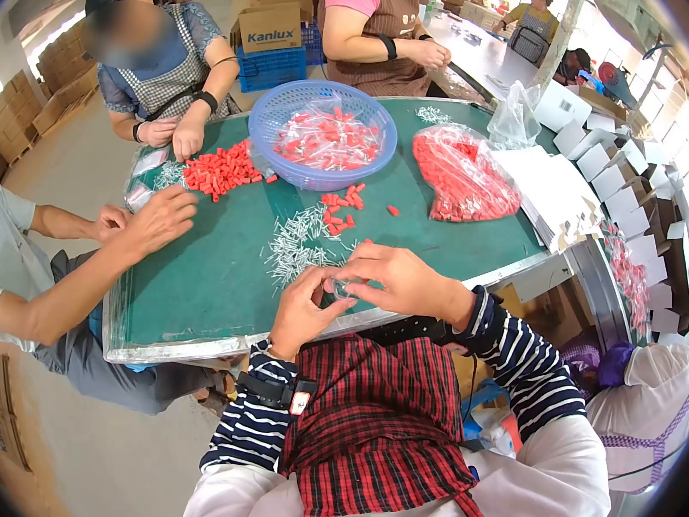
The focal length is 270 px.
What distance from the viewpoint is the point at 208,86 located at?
1.617 feet

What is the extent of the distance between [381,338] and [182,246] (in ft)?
1.714

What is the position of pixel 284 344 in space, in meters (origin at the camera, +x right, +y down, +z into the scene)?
(-0.078, 0.114, 0.328)

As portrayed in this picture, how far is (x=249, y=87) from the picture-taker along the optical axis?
1.776m

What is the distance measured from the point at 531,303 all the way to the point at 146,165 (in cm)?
177.1

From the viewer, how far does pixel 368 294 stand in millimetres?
304

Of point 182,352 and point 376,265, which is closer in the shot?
point 376,265

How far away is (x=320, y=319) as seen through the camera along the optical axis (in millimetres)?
343

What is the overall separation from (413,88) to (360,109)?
1.309 ft

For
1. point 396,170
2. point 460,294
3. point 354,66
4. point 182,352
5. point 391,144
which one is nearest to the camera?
point 460,294

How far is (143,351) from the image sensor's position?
332 mm

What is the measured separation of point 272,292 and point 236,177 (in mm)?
253

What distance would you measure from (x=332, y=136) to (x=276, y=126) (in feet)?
0.423

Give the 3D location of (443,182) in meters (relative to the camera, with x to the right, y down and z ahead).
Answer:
(0.204, -0.151, 0.497)

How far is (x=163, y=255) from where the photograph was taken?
410mm

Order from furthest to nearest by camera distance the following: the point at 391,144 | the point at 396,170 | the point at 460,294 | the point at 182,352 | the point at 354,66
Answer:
the point at 354,66
the point at 396,170
the point at 391,144
the point at 182,352
the point at 460,294

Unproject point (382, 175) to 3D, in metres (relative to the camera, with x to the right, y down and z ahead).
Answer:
(0.081, -0.174, 0.537)

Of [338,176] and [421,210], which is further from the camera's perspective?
[421,210]

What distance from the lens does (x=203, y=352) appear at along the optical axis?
0.352m

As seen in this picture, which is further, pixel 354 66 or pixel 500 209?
pixel 354 66

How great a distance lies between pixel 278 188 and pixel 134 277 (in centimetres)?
34.0

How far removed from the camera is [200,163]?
1.579 feet

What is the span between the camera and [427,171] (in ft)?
1.682
